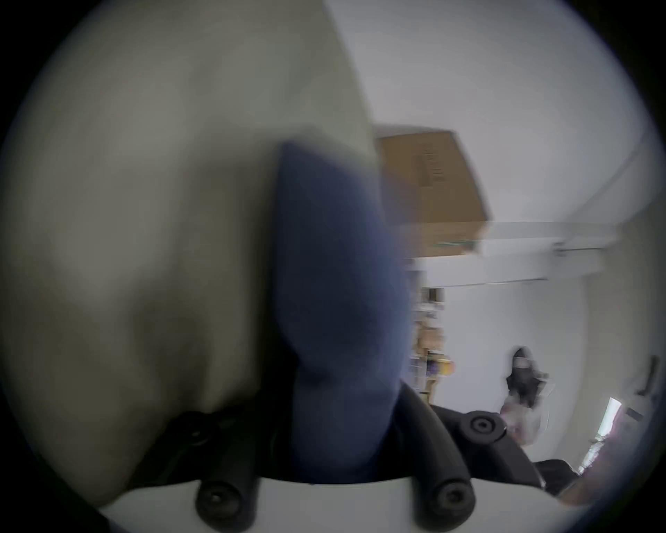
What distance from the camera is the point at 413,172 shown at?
2.993ft

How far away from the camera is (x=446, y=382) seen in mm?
2462

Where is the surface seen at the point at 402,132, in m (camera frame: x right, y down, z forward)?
(0.413, -0.809, 0.958)

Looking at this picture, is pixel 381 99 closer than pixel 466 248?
Yes

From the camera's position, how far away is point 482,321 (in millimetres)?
2512

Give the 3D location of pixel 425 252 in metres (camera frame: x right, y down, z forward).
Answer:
(0.613, -0.096, 1.215)

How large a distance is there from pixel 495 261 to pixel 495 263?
3.1 cm

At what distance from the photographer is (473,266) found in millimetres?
2691

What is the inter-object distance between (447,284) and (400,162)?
247.4 centimetres

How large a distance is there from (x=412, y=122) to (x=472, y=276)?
8.940ft

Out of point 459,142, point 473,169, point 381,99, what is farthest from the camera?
point 473,169

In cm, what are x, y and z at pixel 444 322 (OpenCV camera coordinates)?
(175.2, 87.3, 272.7)

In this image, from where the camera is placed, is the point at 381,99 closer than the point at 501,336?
Yes

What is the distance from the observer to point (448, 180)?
0.842 meters

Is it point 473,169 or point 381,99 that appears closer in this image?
point 381,99

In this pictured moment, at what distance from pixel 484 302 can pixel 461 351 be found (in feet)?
2.888

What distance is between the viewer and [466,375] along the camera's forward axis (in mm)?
2371

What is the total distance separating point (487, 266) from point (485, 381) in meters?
1.917

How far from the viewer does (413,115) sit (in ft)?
2.685

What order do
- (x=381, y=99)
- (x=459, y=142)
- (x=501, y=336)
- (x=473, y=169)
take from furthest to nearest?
(x=501, y=336) → (x=473, y=169) → (x=459, y=142) → (x=381, y=99)

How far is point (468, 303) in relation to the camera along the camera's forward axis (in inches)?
104.94

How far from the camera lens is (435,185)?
859 mm

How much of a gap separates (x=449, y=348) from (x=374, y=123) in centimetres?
312.6
